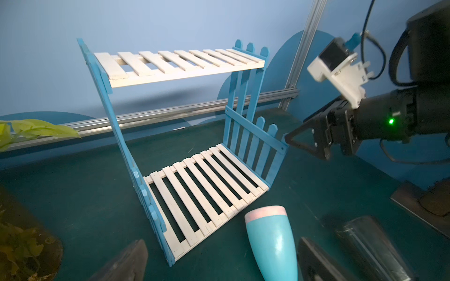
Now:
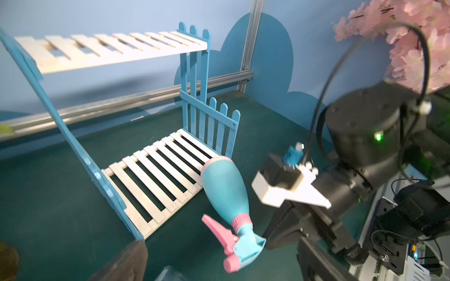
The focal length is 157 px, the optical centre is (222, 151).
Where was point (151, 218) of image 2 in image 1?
[184, 238]
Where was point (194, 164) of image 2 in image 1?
[232, 184]
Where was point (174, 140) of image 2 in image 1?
[212, 154]
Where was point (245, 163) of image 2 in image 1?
[287, 190]
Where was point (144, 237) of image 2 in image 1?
[175, 258]
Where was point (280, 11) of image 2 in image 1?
[339, 28]
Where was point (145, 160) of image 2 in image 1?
[183, 172]
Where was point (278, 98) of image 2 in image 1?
hidden
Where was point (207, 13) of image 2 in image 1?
[258, 31]
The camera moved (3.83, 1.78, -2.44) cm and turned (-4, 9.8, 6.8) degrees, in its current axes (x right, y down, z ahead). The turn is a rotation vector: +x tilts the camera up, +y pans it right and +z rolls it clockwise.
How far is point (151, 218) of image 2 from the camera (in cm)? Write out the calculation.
Same point in image 1: (184, 238)
Lens distortion: small, but non-square pixels can throw off triangulation
Depth by eye ≈ 33.1 cm
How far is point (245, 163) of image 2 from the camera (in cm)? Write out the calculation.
Same point in image 1: (287, 190)
Lens distortion: small
Without the rotation = (287, 190) rotated by (4, -9.8, -6.8) degrees = (260, 171)
Shift in x = 260 − 245 = 15 px
Pixels from centre = 260 − 222 = 38 px
Depth = (focal length × move right − pixels from centre × move ahead) / shift = (157 × 3.83 − 38 × (-2.44)) / 15 = (601.31 − (-92.72)) / 15 = 694.03 / 15 = 46.3 cm
